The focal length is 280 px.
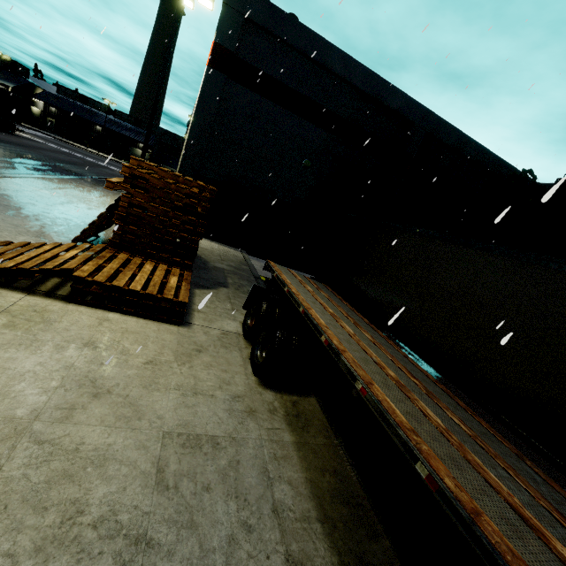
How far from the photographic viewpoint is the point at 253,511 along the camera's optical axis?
9.32 ft

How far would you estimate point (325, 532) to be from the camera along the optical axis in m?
2.91

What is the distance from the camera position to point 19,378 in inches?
128

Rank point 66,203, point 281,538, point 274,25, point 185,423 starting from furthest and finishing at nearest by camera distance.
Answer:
point 274,25, point 66,203, point 185,423, point 281,538

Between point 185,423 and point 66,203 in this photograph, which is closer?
point 185,423

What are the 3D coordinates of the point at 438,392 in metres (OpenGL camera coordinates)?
(2.22, -1.56, -4.05)

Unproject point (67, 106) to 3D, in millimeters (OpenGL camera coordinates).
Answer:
(-47249, 38712, -62094)

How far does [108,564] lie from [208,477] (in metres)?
1.03

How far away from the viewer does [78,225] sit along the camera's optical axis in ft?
29.9

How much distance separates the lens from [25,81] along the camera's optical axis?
5659cm

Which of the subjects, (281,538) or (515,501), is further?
(281,538)

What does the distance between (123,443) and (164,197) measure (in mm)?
5640

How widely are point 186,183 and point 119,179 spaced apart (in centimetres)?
176

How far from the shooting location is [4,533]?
2.05 metres

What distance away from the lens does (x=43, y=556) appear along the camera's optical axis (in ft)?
6.60

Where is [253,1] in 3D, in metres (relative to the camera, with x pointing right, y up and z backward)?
(-1.28, 12.22, -12.27)

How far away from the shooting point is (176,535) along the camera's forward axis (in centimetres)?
242

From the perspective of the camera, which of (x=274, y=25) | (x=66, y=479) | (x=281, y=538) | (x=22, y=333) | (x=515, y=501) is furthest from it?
(x=274, y=25)

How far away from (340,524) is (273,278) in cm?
572

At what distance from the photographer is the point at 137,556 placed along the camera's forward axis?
7.22 ft

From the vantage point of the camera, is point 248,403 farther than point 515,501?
Yes

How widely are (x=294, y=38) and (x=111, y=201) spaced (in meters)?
12.0

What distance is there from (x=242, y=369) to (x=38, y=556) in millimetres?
3270
